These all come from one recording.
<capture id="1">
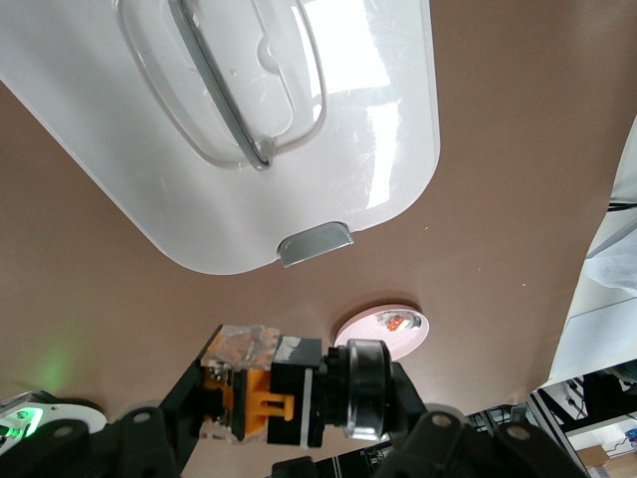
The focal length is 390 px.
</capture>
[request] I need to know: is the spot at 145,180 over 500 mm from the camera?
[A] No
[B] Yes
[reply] [A]
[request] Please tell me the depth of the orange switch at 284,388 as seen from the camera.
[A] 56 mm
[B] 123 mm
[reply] [B]
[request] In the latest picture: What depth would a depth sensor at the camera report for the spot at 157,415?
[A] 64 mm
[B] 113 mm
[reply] [B]
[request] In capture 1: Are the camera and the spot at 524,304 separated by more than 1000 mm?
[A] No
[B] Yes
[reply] [A]
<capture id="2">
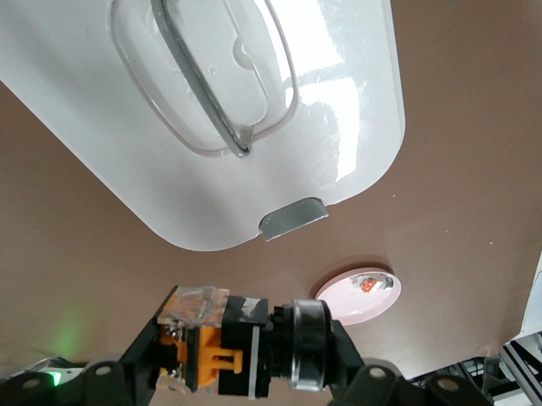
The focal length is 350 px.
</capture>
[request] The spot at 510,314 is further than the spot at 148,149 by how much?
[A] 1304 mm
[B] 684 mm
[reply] [B]
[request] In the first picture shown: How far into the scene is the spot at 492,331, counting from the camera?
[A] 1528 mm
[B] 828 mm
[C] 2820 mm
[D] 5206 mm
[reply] [B]
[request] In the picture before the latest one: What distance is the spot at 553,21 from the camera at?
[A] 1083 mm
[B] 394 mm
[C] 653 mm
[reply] [B]
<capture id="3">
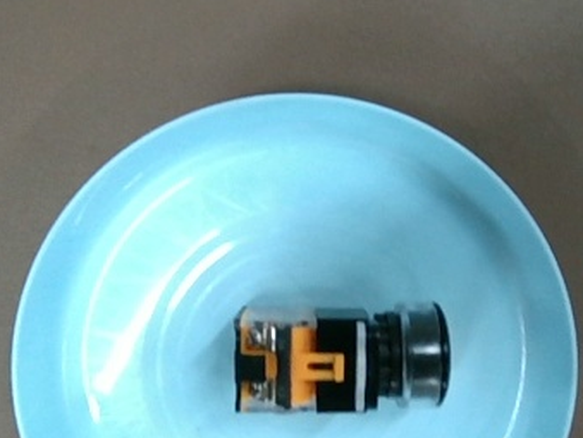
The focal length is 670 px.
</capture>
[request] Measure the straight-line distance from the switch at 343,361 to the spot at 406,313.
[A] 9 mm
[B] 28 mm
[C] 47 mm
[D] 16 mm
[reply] [B]
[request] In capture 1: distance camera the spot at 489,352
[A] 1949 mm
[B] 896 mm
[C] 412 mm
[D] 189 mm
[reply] [B]
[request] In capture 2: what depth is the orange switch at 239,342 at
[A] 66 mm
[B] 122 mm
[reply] [B]
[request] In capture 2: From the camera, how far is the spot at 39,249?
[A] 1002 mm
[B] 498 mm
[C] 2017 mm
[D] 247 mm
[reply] [B]
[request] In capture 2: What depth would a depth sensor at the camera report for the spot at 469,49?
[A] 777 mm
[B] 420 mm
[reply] [B]
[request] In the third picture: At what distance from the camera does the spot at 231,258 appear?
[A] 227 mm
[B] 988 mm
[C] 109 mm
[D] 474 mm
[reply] [A]
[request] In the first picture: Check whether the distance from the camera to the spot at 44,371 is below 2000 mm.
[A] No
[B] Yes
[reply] [B]
